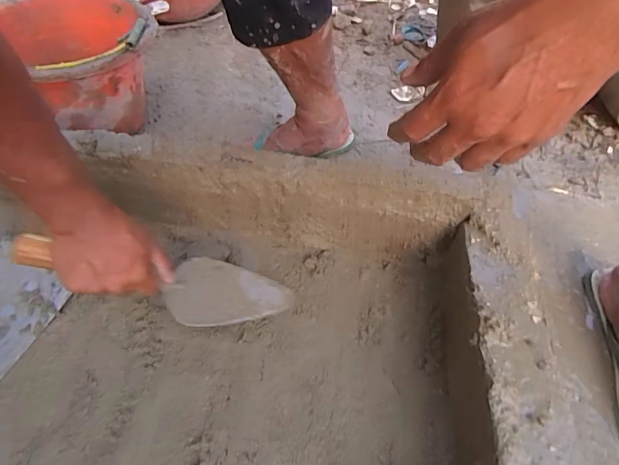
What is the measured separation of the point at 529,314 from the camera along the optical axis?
17.14 inches

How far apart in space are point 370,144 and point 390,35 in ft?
1.470

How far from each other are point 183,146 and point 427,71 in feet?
1.139

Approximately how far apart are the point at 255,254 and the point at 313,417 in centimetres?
23.7

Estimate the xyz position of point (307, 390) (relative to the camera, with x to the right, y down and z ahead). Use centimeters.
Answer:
(-0.3, 18.7, 50.6)

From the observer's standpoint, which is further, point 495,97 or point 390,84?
point 390,84

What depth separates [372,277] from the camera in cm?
59.6

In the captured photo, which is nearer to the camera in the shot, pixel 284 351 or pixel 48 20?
pixel 284 351

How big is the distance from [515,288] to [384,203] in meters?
0.174

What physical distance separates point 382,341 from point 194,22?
3.192 feet

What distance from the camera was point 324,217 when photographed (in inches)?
21.73

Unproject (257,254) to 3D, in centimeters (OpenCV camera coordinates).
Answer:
(-7.9, 3.1, 61.6)

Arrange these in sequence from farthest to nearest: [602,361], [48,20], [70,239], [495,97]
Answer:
[48,20], [602,361], [70,239], [495,97]

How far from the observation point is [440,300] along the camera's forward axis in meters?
0.546

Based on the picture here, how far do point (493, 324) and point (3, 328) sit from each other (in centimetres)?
59.6

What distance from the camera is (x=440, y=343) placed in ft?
1.701

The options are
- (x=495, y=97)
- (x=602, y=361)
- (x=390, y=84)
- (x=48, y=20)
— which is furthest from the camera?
(x=390, y=84)

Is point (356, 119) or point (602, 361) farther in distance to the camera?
point (356, 119)

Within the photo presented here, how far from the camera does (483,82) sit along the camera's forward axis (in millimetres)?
245

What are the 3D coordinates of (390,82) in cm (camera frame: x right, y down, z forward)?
(18.6, -35.0, 92.4)

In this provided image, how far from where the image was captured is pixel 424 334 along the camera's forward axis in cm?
54.3

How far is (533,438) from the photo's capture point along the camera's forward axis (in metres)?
0.366

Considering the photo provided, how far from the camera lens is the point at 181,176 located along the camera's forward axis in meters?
0.532
